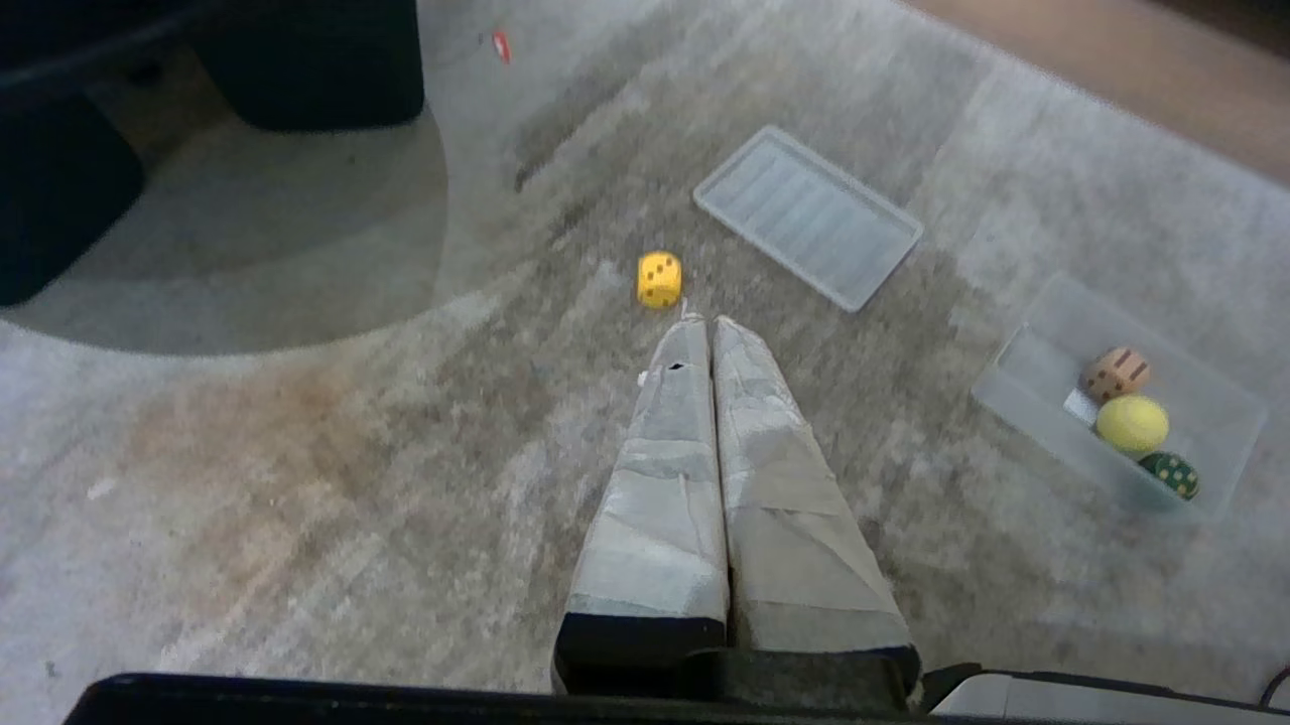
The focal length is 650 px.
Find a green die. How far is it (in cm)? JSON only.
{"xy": [1171, 469], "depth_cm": 69.2}
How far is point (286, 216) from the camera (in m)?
0.82
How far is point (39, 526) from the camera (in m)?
0.64
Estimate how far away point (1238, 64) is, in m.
1.08
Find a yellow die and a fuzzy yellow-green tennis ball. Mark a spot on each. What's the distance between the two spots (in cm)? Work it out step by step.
Yellow die: pixel (660, 265), depth ~ 76.0 cm
Fuzzy yellow-green tennis ball: pixel (1131, 419), depth ~ 70.9 cm
Offset in the image plane ~ 54.7 cm
Depth offset = 76.0 - 70.9 = 5.1 cm
Total distance = sqrt(offset in the image plane**2 + depth offset**2) = sqrt(54.7**2 + 5.1**2) = 54.9 cm
